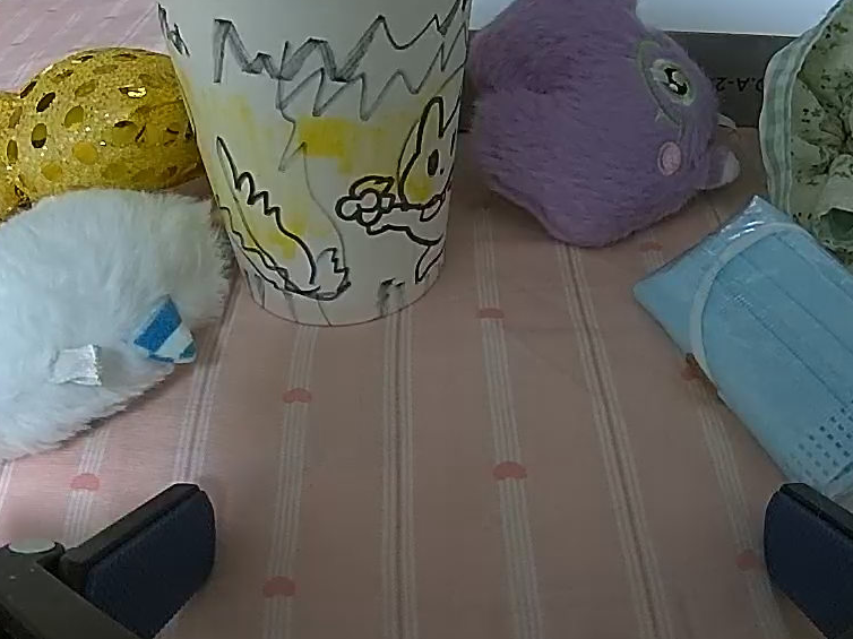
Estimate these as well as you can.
Keeping the rabbit drawing visible while masking the purple plush at (592, 112), from which side of the image should a card slide in: right or left? Return JSON. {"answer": "right"}
If a box is put right beside the purple plush at (592, 112) on its right-hand side in the picture, is it horizontally closer to the rabbit drawing than the purple plush at (592, 112) is? Return JSON. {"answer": "no"}
Suppose the white plush at (37, 327) and the purple plush at (592, 112) were aligned directly in front of the lens, one behind the other. Which would hide the other, the white plush at (37, 327) or the purple plush at (592, 112)? Return JSON. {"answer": "the white plush"}
Measuring horizontal pixel position from the image's left edge, is the white plush at (37, 327) nearer to that edge than the blue face mask pack? Return JSON. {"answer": "yes"}
If someone pokes the left side of the white plush at (37, 327) from the camera's perspective, does it slide closer or farther with respect to the blue face mask pack? Return JSON. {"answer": "closer"}
